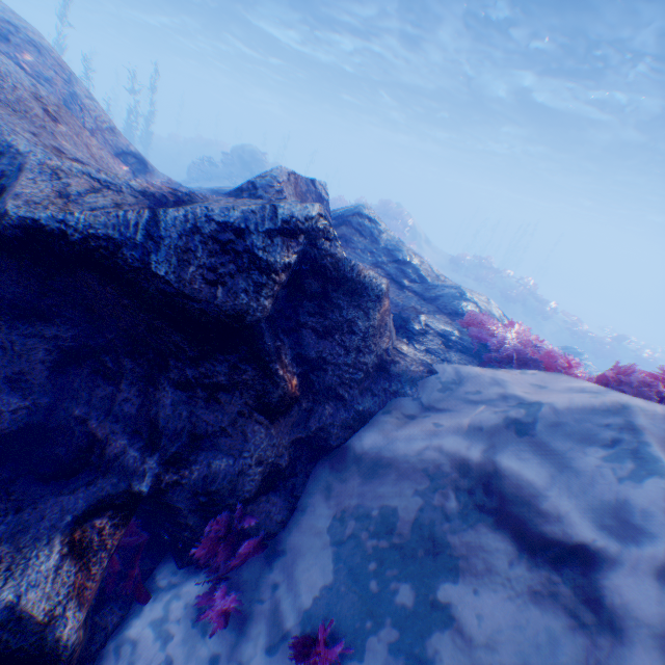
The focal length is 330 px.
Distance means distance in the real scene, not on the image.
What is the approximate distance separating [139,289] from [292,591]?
3.06m

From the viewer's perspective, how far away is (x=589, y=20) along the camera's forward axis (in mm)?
12594

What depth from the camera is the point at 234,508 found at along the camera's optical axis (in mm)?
3281

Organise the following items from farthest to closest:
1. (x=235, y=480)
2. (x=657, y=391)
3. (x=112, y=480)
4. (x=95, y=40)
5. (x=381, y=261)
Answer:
(x=95, y=40), (x=381, y=261), (x=657, y=391), (x=235, y=480), (x=112, y=480)

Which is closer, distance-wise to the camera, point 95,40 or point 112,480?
point 112,480

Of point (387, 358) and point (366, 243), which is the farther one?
point (366, 243)

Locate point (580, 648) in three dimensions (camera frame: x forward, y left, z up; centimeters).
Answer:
(237, -177, -226)

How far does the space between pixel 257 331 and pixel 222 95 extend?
78.1m

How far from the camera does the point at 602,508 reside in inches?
109

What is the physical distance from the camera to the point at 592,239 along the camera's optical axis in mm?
78750

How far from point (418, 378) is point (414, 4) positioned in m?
19.5

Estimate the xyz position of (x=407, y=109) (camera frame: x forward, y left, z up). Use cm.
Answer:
(3141, -712, 2105)

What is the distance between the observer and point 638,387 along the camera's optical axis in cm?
394

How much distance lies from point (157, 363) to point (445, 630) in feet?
11.0

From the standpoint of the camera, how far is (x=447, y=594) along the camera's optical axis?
9.04 feet

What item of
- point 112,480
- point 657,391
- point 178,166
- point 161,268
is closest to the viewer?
point 161,268

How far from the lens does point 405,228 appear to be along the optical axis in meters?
23.6

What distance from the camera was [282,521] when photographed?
11.5 feet

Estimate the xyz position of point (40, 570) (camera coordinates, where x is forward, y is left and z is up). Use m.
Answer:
(2.15, 1.90, -1.55)

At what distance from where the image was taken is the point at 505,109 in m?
23.4

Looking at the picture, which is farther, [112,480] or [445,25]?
[445,25]

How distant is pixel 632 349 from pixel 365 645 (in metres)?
26.9

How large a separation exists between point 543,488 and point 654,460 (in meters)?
0.93
